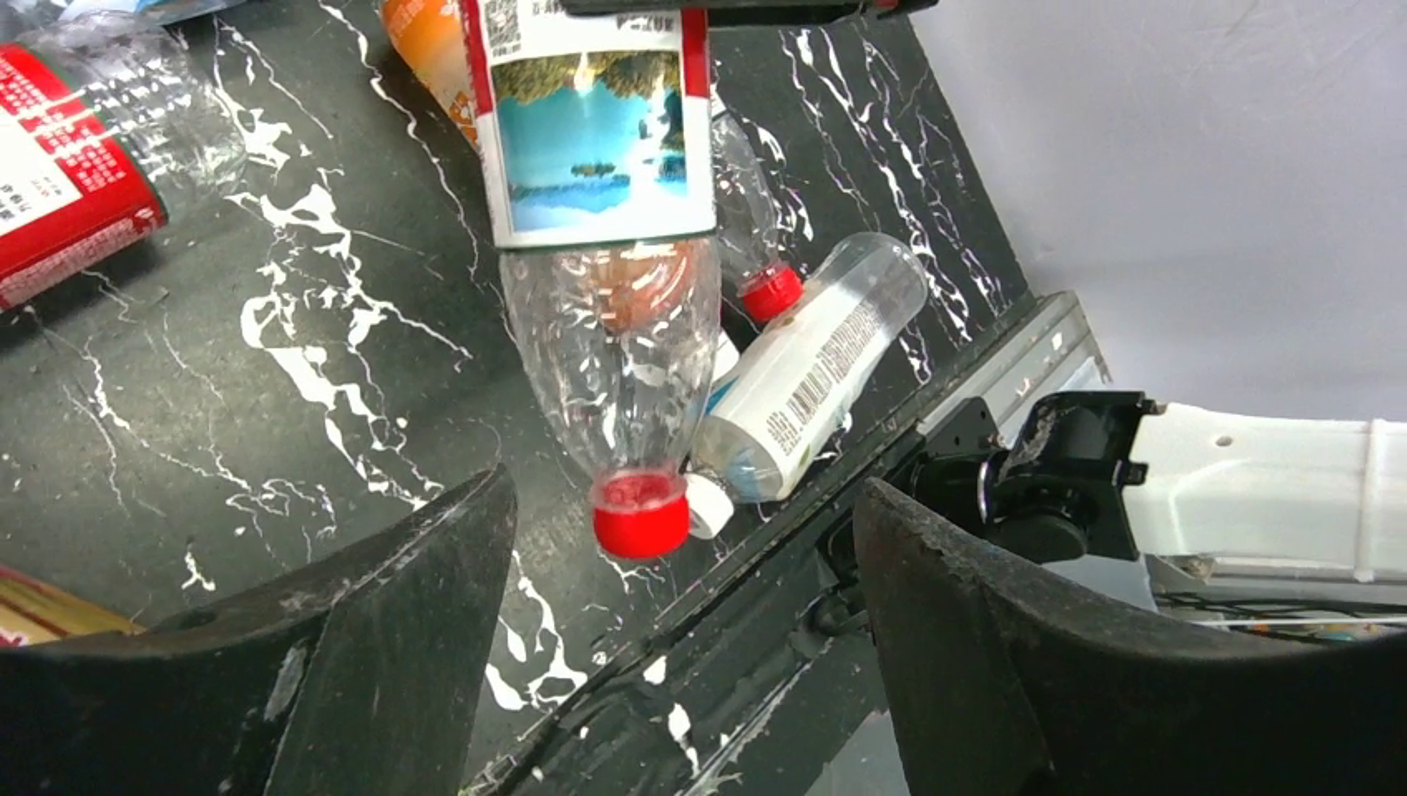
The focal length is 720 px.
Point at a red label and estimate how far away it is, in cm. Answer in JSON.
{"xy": [80, 206], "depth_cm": 21.2}
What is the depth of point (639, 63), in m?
0.172
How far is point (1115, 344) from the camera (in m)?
0.640
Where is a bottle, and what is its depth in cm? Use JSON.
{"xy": [783, 398], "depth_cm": 35.0}
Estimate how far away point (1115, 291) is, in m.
0.615
